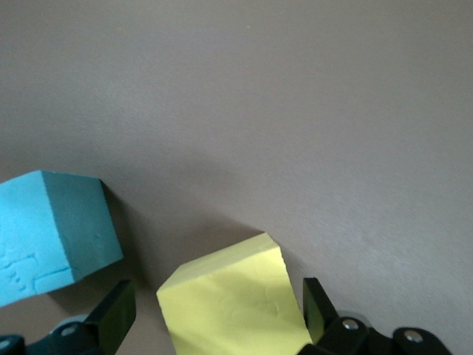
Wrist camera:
Suppose someone pokes the blue block seen at (x=58, y=237) so it slides right in the picture; does it go away from the centre or toward the centre of the frame? toward the centre
If the yellow block seen at (x=229, y=303) shifted slightly right in the frame, would the horizontal distance between the yellow block seen at (x=229, y=303) and the blue block seen at (x=58, y=237) shrink? no
